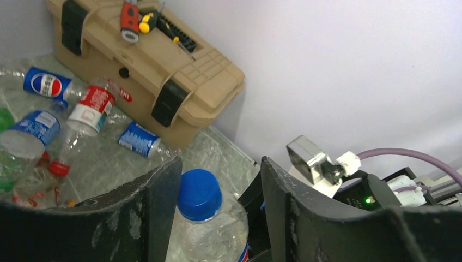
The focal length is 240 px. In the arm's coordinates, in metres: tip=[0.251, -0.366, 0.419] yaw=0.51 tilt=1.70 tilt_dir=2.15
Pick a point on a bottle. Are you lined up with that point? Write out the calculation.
Bottle: pixel (209, 199)
Spot straight below the gripper: (207, 176)
Gap right in the picture: about 0.004 m
Gap up in the picture: about -0.016 m
Picture right, in the arm's axes = (cos(yaw), sin(yaw)) = (cos(0.51), sin(0.51)) = (0.873, 0.488)
Picture up, in the arm's axes = (-sin(yaw), cos(yaw)) = (-0.488, 0.873)
Move = gap right * picture right + gap up * picture up = 0.004 * (0.873, 0.488) + (-0.016) * (-0.488, 0.873) = (0.011, -0.012) m
Target = tip + move = (0.251, -0.366) + (0.011, -0.012) = (0.262, -0.378) m
Distance to move = sqrt(0.011^2 + (-0.012)^2) = 0.016 m
Lined up (within 0.02 m)? 0.016 < 0.02, so yes
